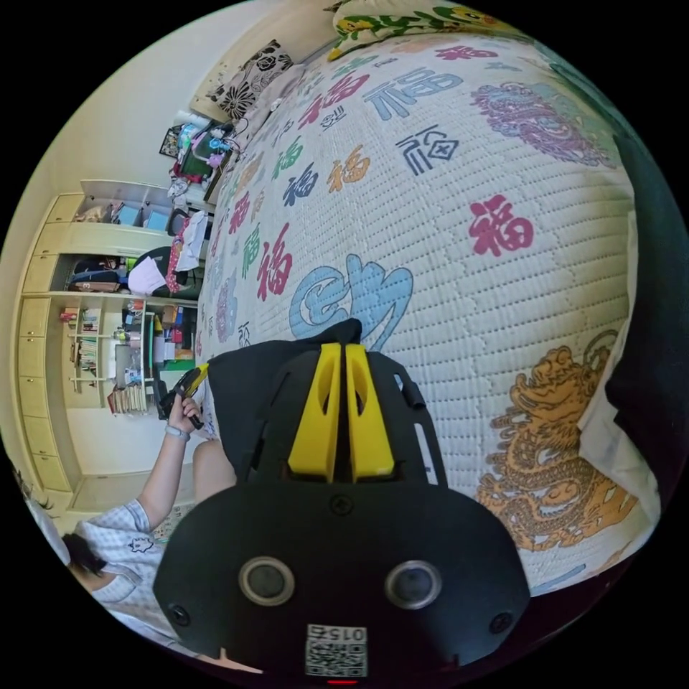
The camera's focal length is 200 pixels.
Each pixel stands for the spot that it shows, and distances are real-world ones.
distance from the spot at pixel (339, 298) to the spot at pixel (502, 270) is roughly 5.7 inches
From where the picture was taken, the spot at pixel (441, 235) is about 5.1 inches away.
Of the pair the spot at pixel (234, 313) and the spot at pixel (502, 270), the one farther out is the spot at pixel (234, 313).
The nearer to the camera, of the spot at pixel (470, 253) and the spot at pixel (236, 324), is the spot at pixel (470, 253).
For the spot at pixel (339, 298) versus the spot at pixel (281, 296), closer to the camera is the spot at pixel (339, 298).
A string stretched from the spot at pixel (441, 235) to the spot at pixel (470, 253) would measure 1.1 inches.
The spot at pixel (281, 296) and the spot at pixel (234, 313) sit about 8.2 inches from each other.
